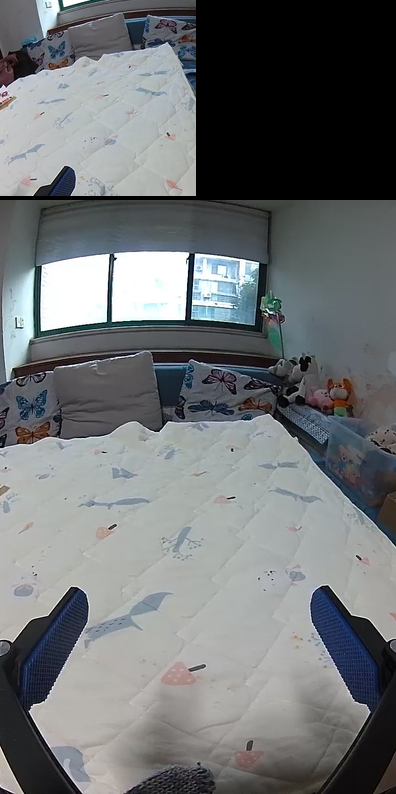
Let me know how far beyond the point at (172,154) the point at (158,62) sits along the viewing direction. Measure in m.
0.312m, approximately.
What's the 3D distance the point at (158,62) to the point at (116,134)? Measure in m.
About 0.347m apart.
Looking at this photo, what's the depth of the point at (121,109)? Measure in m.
Maybe 0.376m.
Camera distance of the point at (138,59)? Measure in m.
Depth: 0.605m.
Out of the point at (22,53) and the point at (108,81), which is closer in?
the point at (108,81)
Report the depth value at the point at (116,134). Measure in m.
Estimated at 0.313m.
